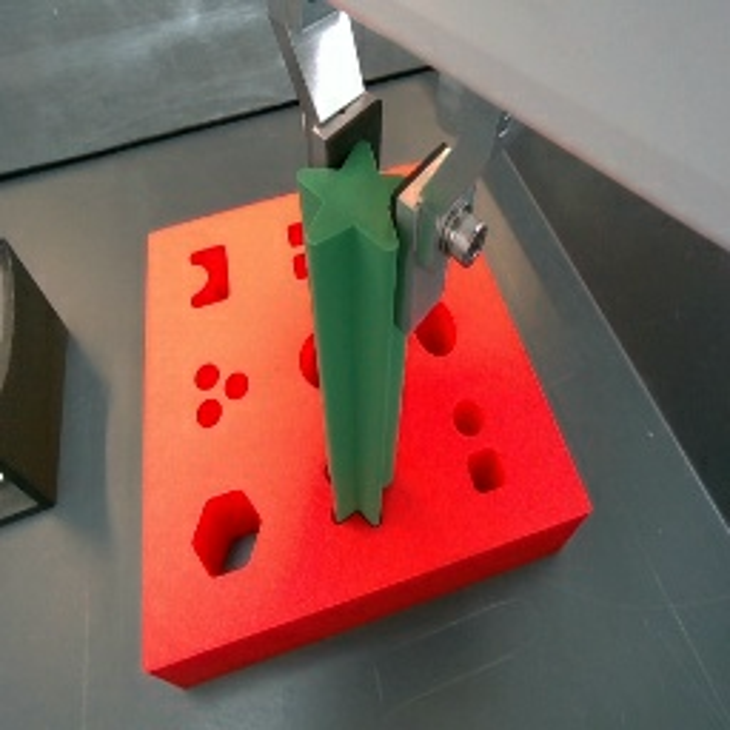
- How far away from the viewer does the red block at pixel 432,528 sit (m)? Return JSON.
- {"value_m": 0.228}
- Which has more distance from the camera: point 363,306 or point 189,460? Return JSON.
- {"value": "point 189,460"}
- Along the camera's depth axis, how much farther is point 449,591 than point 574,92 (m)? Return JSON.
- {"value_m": 0.189}
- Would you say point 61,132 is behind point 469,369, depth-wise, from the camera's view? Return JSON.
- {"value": true}
